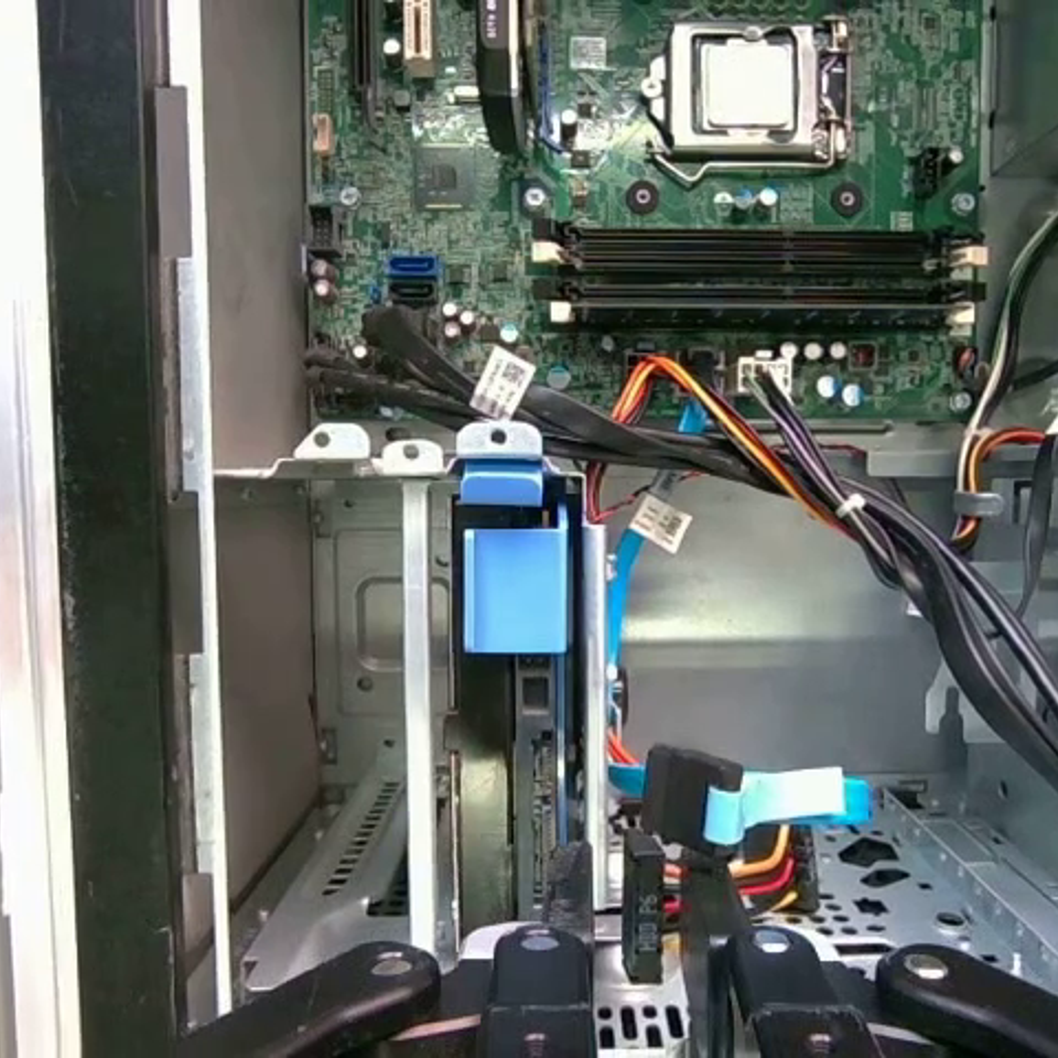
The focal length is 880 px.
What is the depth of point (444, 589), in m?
0.19
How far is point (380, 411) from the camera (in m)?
0.32
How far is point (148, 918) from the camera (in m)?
0.17
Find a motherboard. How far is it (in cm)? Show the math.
Location: (730, 188)
Edge pixels: (309, 210), (979, 210)
Span in the image = 979 - 309 = 670 px
Real span ≈ 24.4 cm
Distance = focal length · real span / span in the image = 880 · 24.4 / 670 = 32.0 cm
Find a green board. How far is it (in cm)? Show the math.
Location: (918, 49)
Edge pixels: (309, 203), (979, 203)
Span in the image = 979 - 309 = 670 px
Real span ≈ 24.5 cm
Distance = focal length · real span / span in the image = 880 · 24.5 / 670 = 32.2 cm
